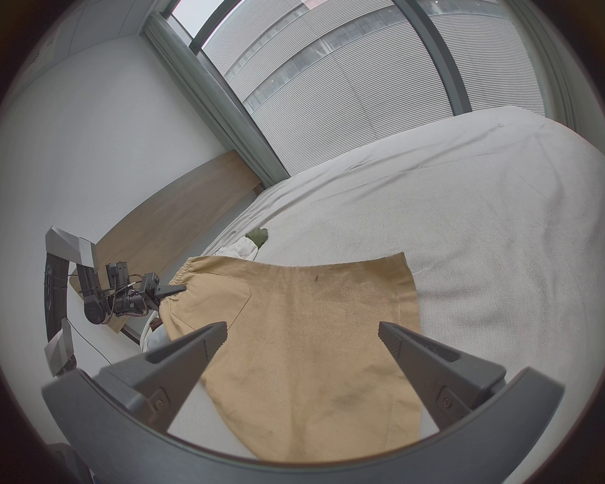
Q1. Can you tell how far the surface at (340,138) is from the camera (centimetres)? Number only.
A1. 101.4

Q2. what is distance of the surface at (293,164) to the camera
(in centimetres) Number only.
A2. 128.6

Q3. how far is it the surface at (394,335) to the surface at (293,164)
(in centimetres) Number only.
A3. 141.2

